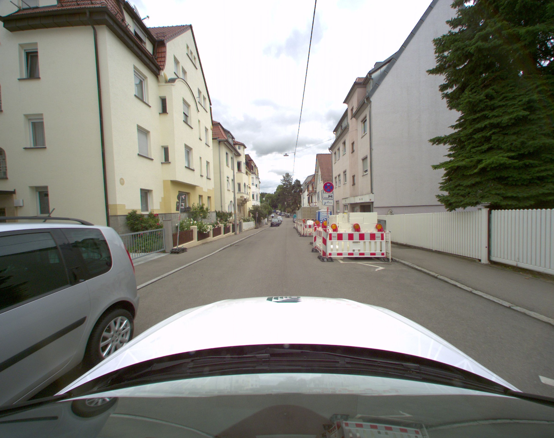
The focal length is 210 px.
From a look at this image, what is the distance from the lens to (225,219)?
22.3 m

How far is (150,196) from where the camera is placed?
1262cm

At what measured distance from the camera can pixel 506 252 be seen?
5803 mm

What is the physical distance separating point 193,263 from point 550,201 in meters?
11.3

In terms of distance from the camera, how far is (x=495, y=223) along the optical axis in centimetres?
605

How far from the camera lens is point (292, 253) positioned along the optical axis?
934 cm

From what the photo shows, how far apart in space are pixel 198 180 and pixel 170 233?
320 inches

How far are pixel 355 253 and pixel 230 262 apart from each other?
4.68 meters

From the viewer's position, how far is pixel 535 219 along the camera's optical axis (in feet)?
16.6

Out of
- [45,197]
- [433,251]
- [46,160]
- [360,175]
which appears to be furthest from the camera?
[360,175]

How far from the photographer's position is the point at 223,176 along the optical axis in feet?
83.8

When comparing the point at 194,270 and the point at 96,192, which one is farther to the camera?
the point at 96,192

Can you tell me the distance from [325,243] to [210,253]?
582 cm

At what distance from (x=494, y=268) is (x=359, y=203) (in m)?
11.2

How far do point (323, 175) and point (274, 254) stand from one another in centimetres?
2381

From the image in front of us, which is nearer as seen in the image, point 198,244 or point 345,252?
point 345,252

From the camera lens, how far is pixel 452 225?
24.5ft

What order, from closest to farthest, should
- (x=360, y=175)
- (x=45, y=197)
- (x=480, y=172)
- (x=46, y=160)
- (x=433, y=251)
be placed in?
(x=480, y=172), (x=433, y=251), (x=46, y=160), (x=45, y=197), (x=360, y=175)

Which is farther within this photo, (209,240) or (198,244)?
(209,240)

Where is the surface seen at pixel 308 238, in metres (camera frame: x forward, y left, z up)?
(16.18, -2.16, -1.58)

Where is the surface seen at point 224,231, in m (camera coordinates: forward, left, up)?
(18.66, 5.07, -1.19)

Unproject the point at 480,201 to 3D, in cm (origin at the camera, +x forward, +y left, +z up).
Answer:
(632, -609, 49)

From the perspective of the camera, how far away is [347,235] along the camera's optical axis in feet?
25.2
